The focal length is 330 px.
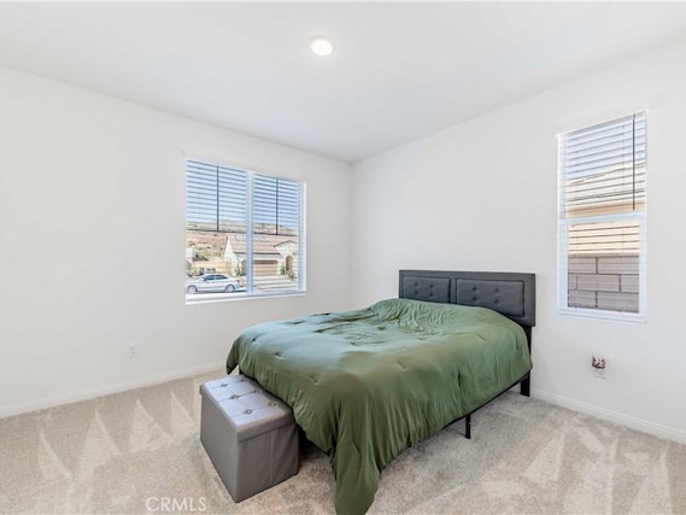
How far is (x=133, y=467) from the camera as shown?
6.36 ft

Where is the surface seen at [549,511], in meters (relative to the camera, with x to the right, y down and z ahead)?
(0.99, 1.22, 1.52)

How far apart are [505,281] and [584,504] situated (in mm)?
1746

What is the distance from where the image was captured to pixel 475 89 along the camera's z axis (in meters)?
2.73

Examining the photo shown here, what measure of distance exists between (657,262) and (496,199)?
1.31 m

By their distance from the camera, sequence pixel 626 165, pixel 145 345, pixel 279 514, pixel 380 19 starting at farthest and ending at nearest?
pixel 145 345
pixel 626 165
pixel 380 19
pixel 279 514

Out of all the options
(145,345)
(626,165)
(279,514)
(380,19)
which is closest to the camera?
(279,514)

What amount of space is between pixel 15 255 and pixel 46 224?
0.30m

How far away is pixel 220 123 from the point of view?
3551mm

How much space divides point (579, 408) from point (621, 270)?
1.14 m

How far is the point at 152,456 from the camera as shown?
2.03 m

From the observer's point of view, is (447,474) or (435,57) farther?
(435,57)

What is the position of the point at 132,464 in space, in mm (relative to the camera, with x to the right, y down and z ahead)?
(-1220, 1204, 1962)

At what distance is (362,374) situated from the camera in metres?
1.64

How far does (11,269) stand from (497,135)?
4278 millimetres

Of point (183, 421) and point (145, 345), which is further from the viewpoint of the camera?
point (145, 345)

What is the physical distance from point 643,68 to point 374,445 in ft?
10.2

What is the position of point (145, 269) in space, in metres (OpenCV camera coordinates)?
(-1.89, 0.11, 3.23)

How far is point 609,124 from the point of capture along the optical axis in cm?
243

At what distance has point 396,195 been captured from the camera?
419 centimetres

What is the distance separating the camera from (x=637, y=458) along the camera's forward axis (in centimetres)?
189

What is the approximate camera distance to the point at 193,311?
352 cm

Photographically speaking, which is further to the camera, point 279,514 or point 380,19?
point 380,19
